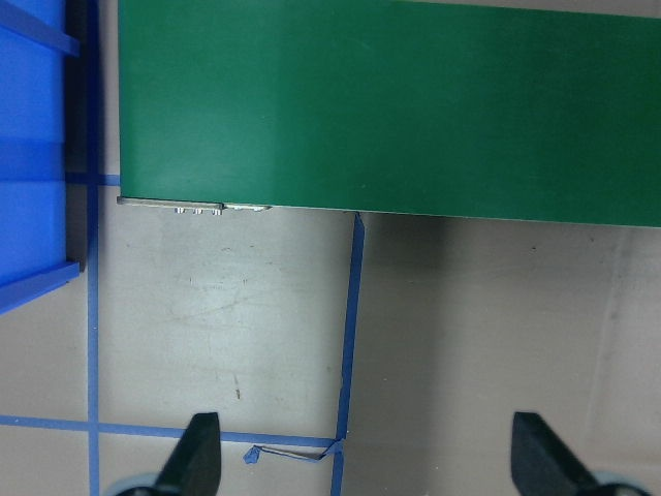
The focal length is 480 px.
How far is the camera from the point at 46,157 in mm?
389

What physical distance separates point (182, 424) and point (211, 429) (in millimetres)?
369

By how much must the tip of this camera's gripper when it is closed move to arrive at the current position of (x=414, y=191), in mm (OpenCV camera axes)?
(49, -101, 199)

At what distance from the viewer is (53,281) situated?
0.39 m

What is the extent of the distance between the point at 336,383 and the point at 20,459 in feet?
1.05

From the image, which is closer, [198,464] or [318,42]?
[198,464]

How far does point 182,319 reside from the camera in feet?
1.47

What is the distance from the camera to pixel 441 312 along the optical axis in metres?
0.45

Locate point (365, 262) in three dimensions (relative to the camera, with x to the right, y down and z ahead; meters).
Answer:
(0.029, 0.012, 0.440)

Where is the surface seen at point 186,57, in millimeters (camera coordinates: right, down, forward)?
(-105, -138, 344)

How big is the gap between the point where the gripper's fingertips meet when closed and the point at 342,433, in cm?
32.9

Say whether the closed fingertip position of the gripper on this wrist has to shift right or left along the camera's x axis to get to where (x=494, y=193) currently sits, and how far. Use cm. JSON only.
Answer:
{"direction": "right", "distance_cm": 10.9}

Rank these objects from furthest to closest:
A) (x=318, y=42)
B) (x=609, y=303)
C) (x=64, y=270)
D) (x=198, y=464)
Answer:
1. (x=609, y=303)
2. (x=64, y=270)
3. (x=318, y=42)
4. (x=198, y=464)

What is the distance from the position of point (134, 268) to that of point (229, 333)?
105 mm

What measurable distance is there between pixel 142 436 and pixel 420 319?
0.962 feet

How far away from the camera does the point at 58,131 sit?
1.324ft

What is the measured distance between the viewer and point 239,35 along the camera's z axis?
0.34 meters

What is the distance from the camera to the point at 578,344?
0.45 meters

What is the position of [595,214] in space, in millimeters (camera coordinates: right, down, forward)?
(199, -27, 364)

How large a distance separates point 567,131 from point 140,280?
380 mm

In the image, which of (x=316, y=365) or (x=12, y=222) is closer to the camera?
(x=12, y=222)

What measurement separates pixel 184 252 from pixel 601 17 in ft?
1.25

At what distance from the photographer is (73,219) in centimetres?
43.1

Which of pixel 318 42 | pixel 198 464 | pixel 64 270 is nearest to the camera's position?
pixel 198 464

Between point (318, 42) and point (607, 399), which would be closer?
point (318, 42)

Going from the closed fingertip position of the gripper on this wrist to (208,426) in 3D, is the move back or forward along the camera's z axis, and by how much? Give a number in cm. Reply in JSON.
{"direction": "back", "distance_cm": 2.6}

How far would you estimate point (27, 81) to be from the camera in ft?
1.16
